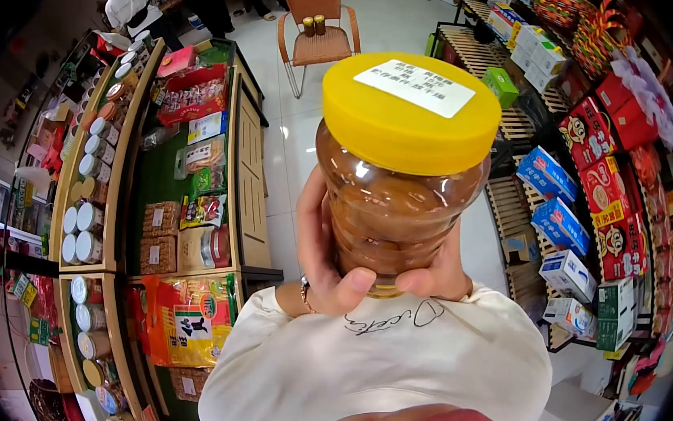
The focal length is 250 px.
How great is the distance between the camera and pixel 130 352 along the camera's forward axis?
499 millimetres

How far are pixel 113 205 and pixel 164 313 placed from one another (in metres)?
0.469

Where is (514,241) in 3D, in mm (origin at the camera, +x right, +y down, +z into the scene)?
(1100, 184, 1232)

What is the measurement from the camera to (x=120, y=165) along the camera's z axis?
2.028 ft

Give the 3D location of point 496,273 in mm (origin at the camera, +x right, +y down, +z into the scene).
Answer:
(1144, 438, 1454)

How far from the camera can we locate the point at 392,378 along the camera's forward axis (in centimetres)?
19.1

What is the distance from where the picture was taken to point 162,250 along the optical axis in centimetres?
87.4

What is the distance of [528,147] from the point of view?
3.813ft

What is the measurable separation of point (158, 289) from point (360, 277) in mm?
1017

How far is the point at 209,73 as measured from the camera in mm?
1125

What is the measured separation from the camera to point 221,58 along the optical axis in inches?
51.50

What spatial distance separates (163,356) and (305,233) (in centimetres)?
105.9

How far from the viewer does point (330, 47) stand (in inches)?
58.14

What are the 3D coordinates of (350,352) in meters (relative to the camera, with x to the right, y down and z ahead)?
(0.015, 0.154, 0.238)

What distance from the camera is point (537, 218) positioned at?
99.5 centimetres
